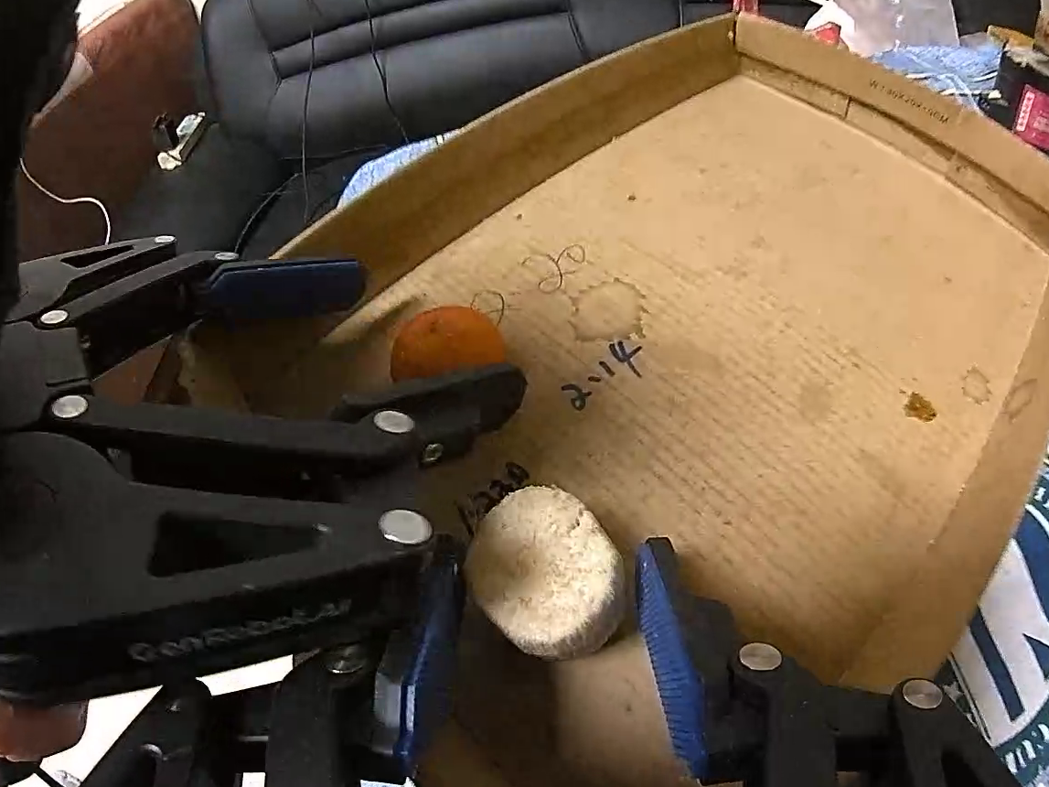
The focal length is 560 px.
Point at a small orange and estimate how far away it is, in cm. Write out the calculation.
Position in the image: (442, 340)
Edge pixels: (392, 350), (497, 329)
Span in pixels = √((497 − 392)² + (350 − 329)²) = 107 px
Real span ≈ 3.0 cm
Distance = focal length × real span / span in pixels = 560 × 3.0 / 107 = 15.7 cm
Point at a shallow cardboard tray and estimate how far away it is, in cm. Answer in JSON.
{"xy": [843, 278], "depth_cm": 17.4}
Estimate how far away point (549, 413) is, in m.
0.160
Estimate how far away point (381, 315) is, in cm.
19.3
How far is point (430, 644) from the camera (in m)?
0.081
